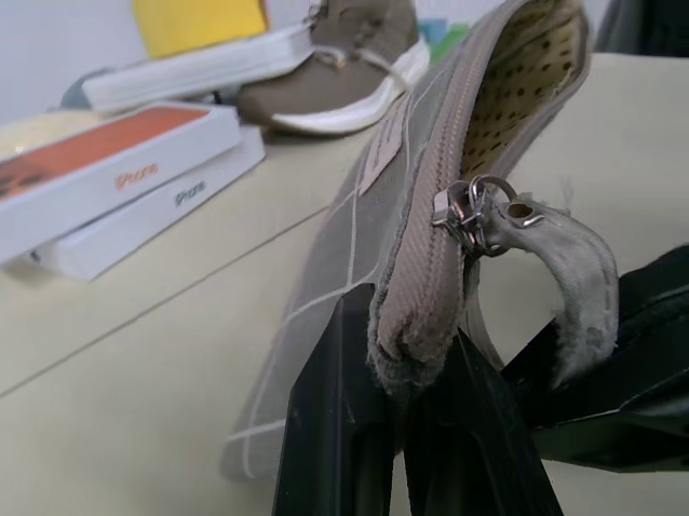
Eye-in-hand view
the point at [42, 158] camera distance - 27 cm
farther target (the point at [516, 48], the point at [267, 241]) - The point at [267, 241]
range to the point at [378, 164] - 14 cm
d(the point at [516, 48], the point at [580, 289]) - 8 cm
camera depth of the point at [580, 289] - 6 cm
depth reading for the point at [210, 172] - 31 cm
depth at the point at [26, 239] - 23 cm
